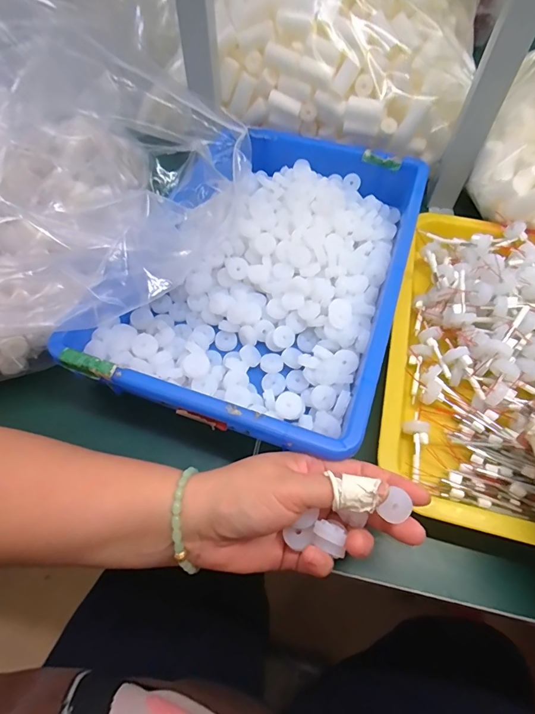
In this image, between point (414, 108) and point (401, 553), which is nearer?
point (401, 553)

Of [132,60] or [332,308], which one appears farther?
[132,60]

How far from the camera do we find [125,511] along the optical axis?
0.232m

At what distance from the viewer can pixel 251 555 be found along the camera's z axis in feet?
0.808

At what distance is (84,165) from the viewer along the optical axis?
388 millimetres

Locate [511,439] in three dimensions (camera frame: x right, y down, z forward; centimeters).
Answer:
(19.1, 6.5, 30.3)

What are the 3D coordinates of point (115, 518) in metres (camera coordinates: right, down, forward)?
(-0.091, 0.096, 0.231)

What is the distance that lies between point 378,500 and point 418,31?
48.5 cm

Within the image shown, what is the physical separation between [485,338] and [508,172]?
0.217m

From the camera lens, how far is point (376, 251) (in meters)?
0.383

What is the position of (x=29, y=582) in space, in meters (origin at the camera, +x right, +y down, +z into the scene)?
(-0.545, 0.515, 0.885)

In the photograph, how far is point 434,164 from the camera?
1.528 feet

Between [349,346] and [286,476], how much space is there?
0.146 meters

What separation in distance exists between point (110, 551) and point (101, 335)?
6.68 inches

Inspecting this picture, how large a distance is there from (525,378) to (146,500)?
305 millimetres

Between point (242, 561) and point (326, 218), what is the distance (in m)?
0.323

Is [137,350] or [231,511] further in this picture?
[137,350]

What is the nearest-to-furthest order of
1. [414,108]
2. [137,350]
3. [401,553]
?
[401,553], [137,350], [414,108]

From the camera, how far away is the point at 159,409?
33.1 cm

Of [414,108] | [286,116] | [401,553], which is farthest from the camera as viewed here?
[286,116]

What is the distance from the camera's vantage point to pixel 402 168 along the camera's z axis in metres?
0.441

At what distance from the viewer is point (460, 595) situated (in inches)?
10.50

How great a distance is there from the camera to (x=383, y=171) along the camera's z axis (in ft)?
1.481
